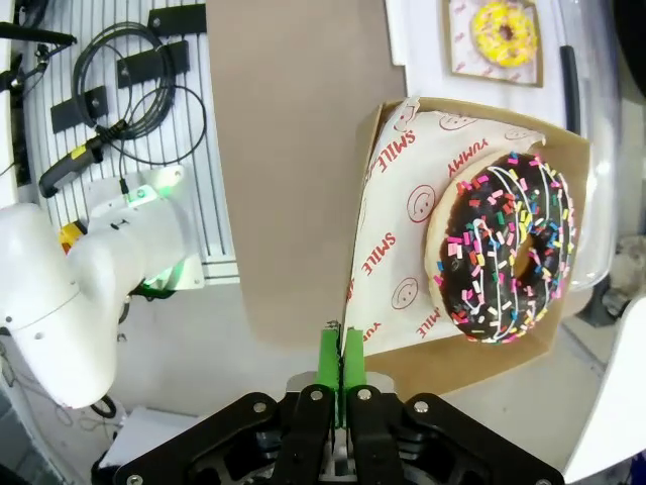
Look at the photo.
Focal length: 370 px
Q1. Could you estimate how far the spot at (554, 47) is from the camera? Report lengths in mm.
A1. Looks like 401 millimeters.

Q2. Could you estimate how far the spot at (248, 306) is from the camera? Report lengths in mm.
A2. Looks like 541 millimeters.

Q3. Could you estimate how far the spot at (162, 169) is from the camera? Report lengths in mm.
A3. Looks like 620 millimeters.

Q4. Could you estimate how far the spot at (90, 126) is from the camera? Report lengths in mm.
A4. Looks like 575 millimeters.

Q5. Could you estimate how far the spot at (321, 445) is from the camera? Report lengths in mm.
A5. Looks like 68 millimeters.

Q6. Could you estimate how far the spot at (543, 440) is from the camera? Report lengths in mm.
A6. Looks like 1742 millimeters.

Q7. From the spot at (90, 126), how far is the spot at (609, 137)? Report lengths in mm.
A7. The distance is about 897 millimeters.

Q8. From the camera, how far is the spot at (609, 137)? Report lengths in mm.
A8. 414 millimeters.

